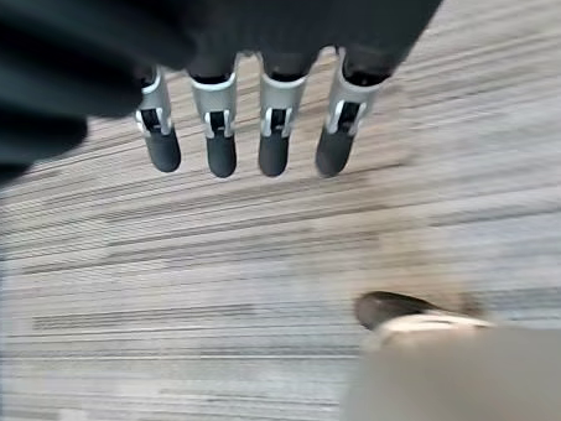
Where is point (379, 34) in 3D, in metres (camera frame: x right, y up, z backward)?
(0.020, 0.037, -0.089)

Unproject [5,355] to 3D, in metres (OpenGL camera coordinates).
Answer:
(-0.593, -0.316, -0.758)

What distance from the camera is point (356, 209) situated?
0.615 m

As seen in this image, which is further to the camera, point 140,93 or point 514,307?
point 514,307

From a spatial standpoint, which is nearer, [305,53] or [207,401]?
[305,53]

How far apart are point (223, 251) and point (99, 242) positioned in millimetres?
267

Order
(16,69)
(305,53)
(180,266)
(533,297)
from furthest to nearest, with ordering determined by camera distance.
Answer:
(180,266) > (533,297) > (305,53) > (16,69)

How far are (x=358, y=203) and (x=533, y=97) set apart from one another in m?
0.256

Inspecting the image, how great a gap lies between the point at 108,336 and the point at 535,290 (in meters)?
0.684

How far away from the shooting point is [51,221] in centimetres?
76.3

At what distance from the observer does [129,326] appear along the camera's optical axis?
0.692 meters

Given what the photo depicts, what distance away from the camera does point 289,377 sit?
0.614 m

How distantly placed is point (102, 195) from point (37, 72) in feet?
2.416

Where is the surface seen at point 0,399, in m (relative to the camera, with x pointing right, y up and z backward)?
(-0.602, -0.409, -0.749)

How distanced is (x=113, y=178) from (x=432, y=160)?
21.91 inches

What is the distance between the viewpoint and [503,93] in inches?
23.16

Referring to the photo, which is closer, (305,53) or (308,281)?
(305,53)

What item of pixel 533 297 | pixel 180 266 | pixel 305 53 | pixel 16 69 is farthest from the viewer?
pixel 180 266

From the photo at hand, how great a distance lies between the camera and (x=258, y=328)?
63.3 centimetres

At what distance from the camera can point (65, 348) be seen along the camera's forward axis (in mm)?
722

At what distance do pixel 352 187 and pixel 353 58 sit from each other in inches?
20.75

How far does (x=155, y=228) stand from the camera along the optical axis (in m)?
0.699

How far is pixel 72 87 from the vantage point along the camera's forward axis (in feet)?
0.238
